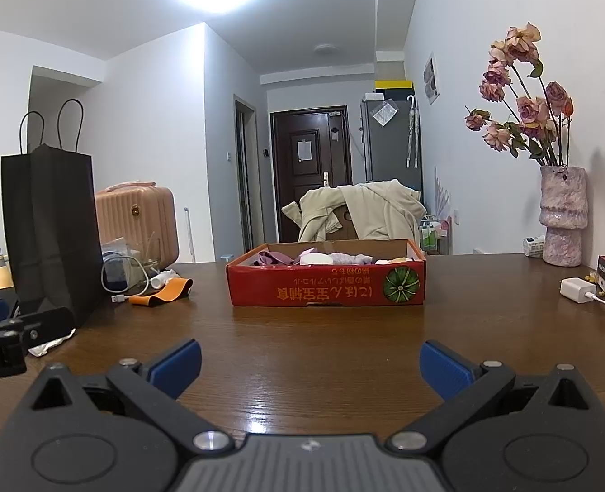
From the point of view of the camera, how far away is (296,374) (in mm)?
342

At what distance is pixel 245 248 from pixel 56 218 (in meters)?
3.630

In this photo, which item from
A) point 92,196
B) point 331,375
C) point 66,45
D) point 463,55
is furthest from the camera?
point 66,45

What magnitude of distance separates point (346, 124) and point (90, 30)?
3.753 m

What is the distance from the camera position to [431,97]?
2.277 metres

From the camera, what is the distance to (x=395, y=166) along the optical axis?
10.369 feet

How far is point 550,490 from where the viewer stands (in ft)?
0.104

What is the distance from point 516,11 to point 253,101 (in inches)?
159.85

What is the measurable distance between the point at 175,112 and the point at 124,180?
90.4 centimetres

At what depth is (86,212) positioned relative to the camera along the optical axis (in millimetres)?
619

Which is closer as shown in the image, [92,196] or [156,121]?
[92,196]

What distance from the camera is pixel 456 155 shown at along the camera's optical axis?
1864 mm

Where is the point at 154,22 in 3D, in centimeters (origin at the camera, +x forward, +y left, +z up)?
(251.7, 145.6, 219.2)

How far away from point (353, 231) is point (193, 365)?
4.289 ft

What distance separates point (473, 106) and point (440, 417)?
1754 millimetres

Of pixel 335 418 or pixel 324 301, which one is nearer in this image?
pixel 335 418

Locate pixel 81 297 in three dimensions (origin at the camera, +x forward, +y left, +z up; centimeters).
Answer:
(52.9, 41.8, -9.1)

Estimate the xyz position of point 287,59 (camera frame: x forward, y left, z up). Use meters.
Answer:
(4.063, 0.216, 2.539)

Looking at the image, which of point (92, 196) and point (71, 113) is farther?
point (71, 113)

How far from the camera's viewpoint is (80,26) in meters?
2.136

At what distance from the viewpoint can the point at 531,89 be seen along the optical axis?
0.807 m

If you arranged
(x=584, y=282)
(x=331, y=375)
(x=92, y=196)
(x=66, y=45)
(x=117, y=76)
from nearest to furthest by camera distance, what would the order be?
(x=331, y=375)
(x=584, y=282)
(x=92, y=196)
(x=66, y=45)
(x=117, y=76)

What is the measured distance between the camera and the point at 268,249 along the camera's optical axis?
769 mm
